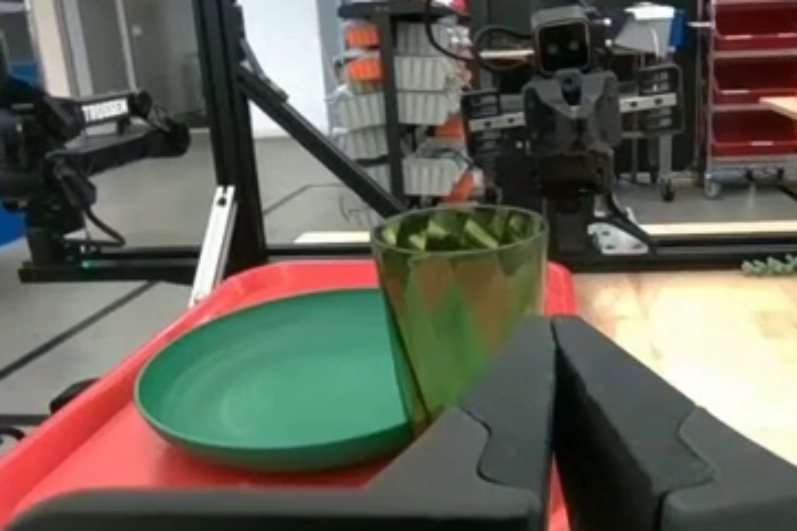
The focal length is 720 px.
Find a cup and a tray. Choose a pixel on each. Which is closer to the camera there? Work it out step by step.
Cup: at (452, 327), depth ~ 32.6 cm
Tray: at (93, 448), depth ~ 46.5 cm
Depths: 32.6 < 46.5
Answer: cup
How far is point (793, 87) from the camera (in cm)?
413.2
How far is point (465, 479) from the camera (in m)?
0.059
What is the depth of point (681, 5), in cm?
419.0
